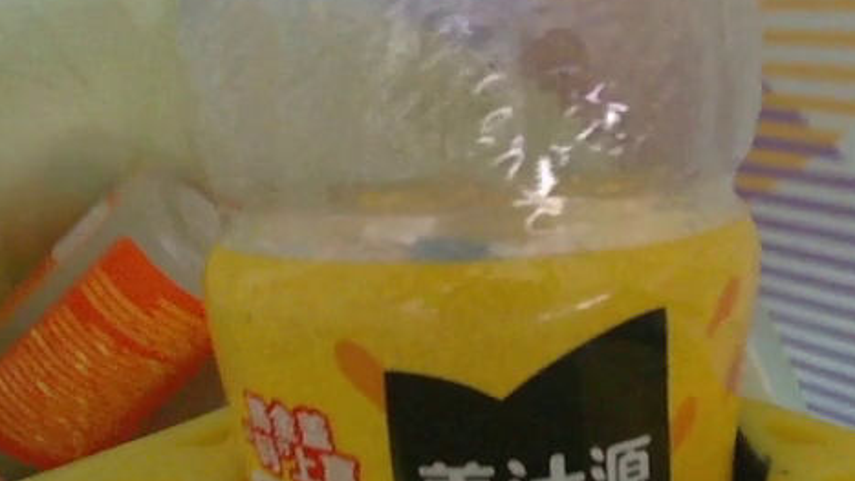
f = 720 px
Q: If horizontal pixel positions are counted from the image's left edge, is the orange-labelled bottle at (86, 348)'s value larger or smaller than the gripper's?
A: smaller
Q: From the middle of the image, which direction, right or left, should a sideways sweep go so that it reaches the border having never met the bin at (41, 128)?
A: right
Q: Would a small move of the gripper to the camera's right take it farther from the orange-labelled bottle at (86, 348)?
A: yes
